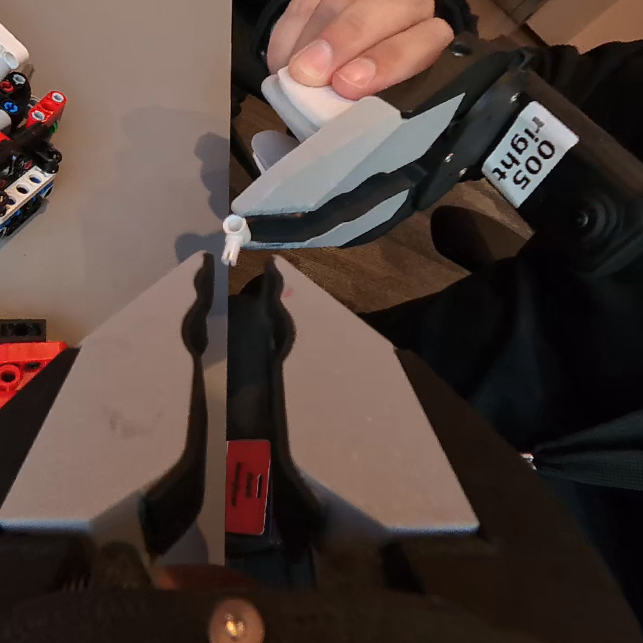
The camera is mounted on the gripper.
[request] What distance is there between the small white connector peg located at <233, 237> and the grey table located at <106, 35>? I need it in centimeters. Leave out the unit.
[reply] 22.0
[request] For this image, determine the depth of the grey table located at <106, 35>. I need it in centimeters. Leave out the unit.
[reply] 26.5
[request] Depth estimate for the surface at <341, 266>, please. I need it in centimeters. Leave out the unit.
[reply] 156.0
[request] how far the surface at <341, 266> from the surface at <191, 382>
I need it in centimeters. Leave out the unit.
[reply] 148.9
